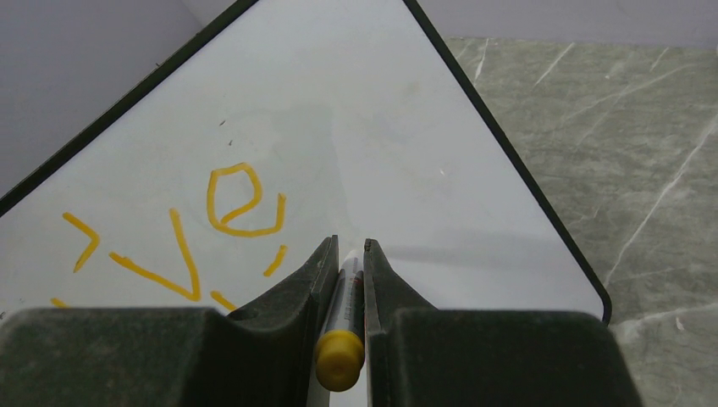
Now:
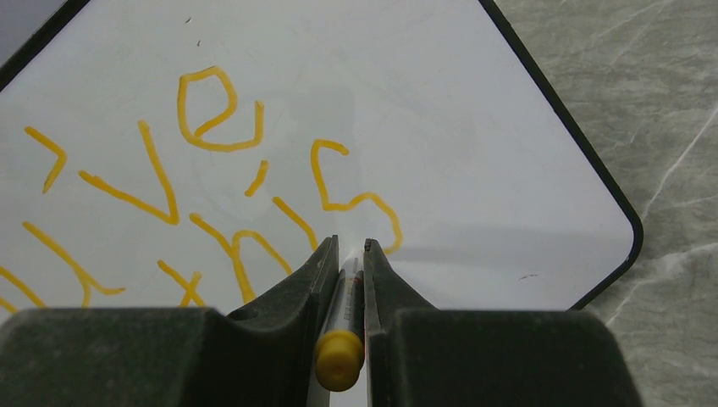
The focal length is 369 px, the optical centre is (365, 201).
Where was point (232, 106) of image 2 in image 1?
[257, 197]
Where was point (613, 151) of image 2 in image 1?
[579, 224]
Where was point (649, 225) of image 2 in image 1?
[611, 294]
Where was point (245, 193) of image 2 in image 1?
[264, 273]
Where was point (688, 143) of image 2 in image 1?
[641, 222]
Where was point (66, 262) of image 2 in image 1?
hidden
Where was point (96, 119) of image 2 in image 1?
[131, 207]
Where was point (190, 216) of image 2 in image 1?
[211, 293]
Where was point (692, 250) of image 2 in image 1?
[645, 318]
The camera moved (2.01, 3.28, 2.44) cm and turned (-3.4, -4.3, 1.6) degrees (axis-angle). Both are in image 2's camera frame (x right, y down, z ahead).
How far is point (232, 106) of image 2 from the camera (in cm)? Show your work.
Same point in image 1: (257, 197)
Lens distortion: small
With the camera's turn undone = (257, 197) rotated by (3.4, 4.3, -1.6) degrees = (286, 178)
Shift in y = 178 − 106 = 72 px
Pixels from centre = 178 − 201 = -23 px
Depth = (focal length × move down − pixels from centre × move ahead) / shift = (369 × 3.28 − (-23) × 2.44) / 72 = (1210.32 − (-56.12)) / 72 = 1266.44 / 72 = 17.6 cm
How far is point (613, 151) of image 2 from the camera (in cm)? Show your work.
Same point in image 1: (579, 224)
Lens distortion: small
With the camera's turn undone = (579, 224) rotated by (3.4, 4.3, -1.6) degrees = (618, 196)
Shift in y = 196 − 151 = 45 px
Pixels from centre = 196 − 201 = -5 px
Depth = (focal length × move down − pixels from centre × move ahead) / shift = (369 × 3.28 − (-5) × 2.44) / 45 = (1210.32 − (-12.2)) / 45 = 1222.52 / 45 = 27.2 cm
